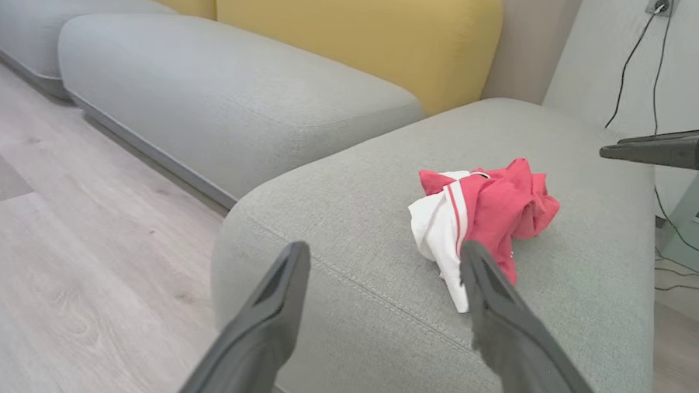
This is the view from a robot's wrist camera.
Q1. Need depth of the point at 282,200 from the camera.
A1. 52.6 cm

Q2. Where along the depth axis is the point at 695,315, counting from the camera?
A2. 93.3 cm

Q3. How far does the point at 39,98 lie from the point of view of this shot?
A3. 157.3 cm

